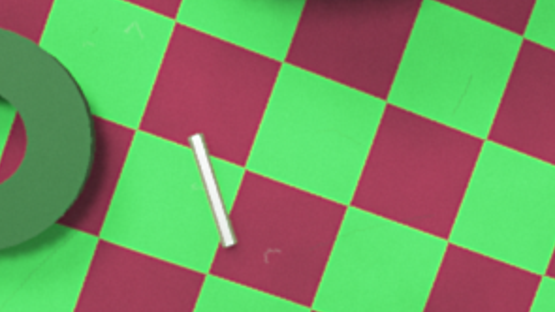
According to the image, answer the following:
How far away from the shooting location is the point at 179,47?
12.50 inches

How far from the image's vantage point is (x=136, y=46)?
316 millimetres

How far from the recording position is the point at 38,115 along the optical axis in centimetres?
29.4

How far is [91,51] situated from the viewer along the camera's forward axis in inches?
12.36

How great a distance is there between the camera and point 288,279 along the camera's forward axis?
0.324m

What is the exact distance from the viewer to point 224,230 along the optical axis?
31.6cm

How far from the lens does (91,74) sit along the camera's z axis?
12.37 inches

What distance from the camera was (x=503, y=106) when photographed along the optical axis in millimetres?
332

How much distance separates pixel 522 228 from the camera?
0.334 m

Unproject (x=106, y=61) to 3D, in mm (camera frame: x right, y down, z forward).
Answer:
(-58, -32, 315)
